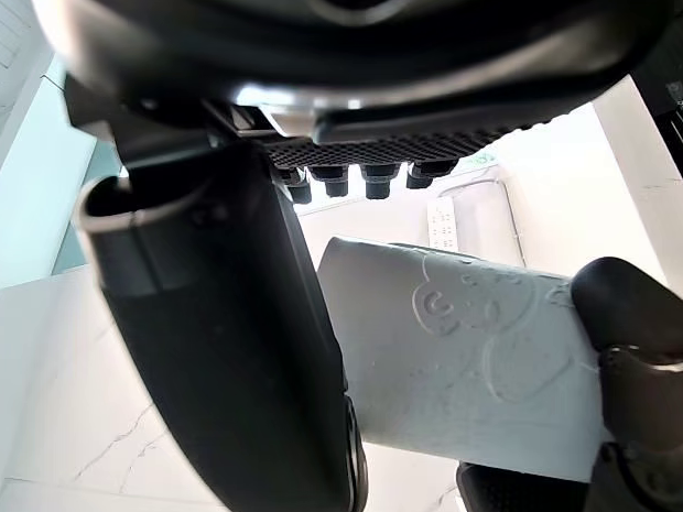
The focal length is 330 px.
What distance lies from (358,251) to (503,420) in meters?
0.075

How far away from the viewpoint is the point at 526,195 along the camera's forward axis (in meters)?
0.676

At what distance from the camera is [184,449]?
5.9 cm

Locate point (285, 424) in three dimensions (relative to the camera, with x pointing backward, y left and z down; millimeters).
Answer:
(-61, 10, 31)

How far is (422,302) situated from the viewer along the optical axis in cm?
11.7

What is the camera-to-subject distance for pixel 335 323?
0.113 m

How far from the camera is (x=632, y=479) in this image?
0.251ft

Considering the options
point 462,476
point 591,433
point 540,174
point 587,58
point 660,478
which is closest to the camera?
point 587,58

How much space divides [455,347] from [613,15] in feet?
0.310

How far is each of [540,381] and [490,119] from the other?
0.309 ft

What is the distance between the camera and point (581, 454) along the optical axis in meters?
0.105

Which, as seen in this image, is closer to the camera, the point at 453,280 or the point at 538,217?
the point at 453,280

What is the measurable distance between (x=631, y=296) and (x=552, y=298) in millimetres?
27

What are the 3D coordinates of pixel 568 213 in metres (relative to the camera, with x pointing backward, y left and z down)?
(-0.462, -0.317, -0.060)

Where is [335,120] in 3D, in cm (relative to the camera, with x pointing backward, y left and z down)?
(-6.0, 0.1, -2.4)

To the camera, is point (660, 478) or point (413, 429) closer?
point (660, 478)

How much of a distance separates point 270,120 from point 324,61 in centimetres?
1.9

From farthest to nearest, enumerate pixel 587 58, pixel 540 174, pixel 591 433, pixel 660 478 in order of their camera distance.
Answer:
pixel 540 174 > pixel 591 433 > pixel 660 478 > pixel 587 58

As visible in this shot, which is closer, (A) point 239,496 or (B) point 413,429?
(A) point 239,496

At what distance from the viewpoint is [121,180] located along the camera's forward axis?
5.1 cm

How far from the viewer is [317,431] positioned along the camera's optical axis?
66 millimetres

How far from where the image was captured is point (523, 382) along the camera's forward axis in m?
0.111
